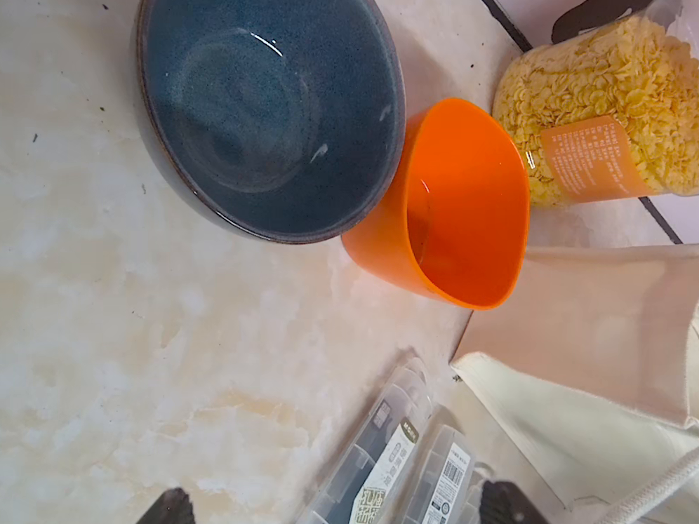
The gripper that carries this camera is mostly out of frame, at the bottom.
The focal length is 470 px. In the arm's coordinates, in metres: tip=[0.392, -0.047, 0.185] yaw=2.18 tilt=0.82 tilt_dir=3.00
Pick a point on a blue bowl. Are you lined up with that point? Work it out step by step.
Blue bowl: at (269, 71)
Spot straight below the gripper: (128, 392)
Offset right in the image ~ 0.066 m
Offset up in the image ~ 0.166 m
Image right, in the arm's axes = (cos(yaw), sin(yaw)) = (cos(2.18), sin(2.18)) = (-0.572, 0.820)
Image up, in the arm's axes = (-sin(yaw), cos(yaw)) = (-0.820, -0.572)
Move = offset right * image right + offset up * image up = 0.066 * (-0.572, 0.820) + 0.166 * (-0.820, -0.572) = (-0.174, -0.041) m
New position = tip + move = (0.392, -0.047) + (-0.174, -0.041) = (0.218, -0.088) m
Length of the move = sqrt((-0.174)**2 + (-0.041)**2) = 0.179 m
Lined up (within 0.02 m)? 0.179 >= 0.02, so no
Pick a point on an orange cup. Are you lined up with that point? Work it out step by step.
Orange cup: at (442, 238)
Spot straight below the gripper: (128, 392)
Offset right in the image ~ 0.211 m
Offset up in the image ~ 0.086 m
Image right, in the arm's axes = (cos(yaw), sin(yaw)) = (cos(2.18), sin(2.18)) = (-0.572, 0.820)
Image up, in the arm's axes = (-sin(yaw), cos(yaw)) = (-0.820, -0.572)
Move = offset right * image right + offset up * image up = 0.211 * (-0.572, 0.820) + 0.086 * (-0.820, -0.572) = (-0.191, 0.124) m
New position = tip + move = (0.392, -0.047) + (-0.191, 0.124) = (0.201, 0.077) m
Length of the move = sqrt((-0.191)**2 + 0.124**2) = 0.228 m
Lined up (within 0.02 m)? 0.228 >= 0.02, so no
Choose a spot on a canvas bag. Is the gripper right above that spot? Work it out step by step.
Canvas bag: at (610, 366)
Spot straight below the gripper: (128, 392)
Offset right in the image ~ 0.255 m
Offset up in the image ~ 0.004 m
Image right, in the arm's axes = (cos(yaw), sin(yaw)) = (cos(2.18), sin(2.18)) = (-0.572, 0.820)
Image up, in the arm's axes = (-sin(yaw), cos(yaw)) = (-0.820, -0.572)
Move = offset right * image right + offset up * image up = 0.255 * (-0.572, 0.820) + 0.004 * (-0.820, -0.572) = (-0.149, 0.207) m
New position = tip + move = (0.392, -0.047) + (-0.149, 0.207) = (0.243, 0.160) m
Length of the move = sqrt((-0.149)**2 + 0.207**2) = 0.255 m
Lined up (within 0.02 m)? 0.255 >= 0.02, so no
